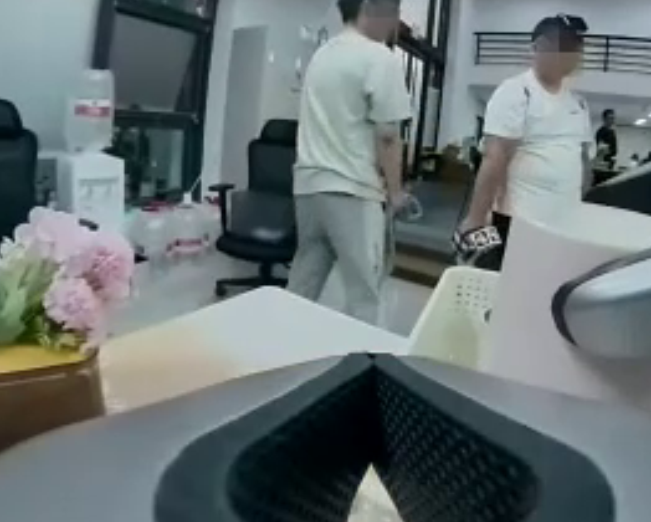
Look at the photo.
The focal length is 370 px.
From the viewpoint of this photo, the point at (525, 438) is 0.061m away.
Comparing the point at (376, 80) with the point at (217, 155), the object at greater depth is the point at (217, 155).
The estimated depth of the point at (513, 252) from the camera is 0.134m.
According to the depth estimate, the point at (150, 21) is 2.362m from the camera.
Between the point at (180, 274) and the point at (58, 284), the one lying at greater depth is the point at (180, 274).
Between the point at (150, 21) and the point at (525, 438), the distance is 3.235m.
